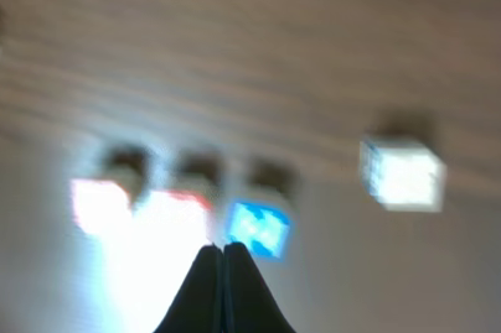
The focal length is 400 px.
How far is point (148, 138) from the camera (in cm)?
25.9
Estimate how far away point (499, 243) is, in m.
0.26
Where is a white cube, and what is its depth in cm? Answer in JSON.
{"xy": [403, 171], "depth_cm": 22.0}
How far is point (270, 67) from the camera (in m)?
0.24
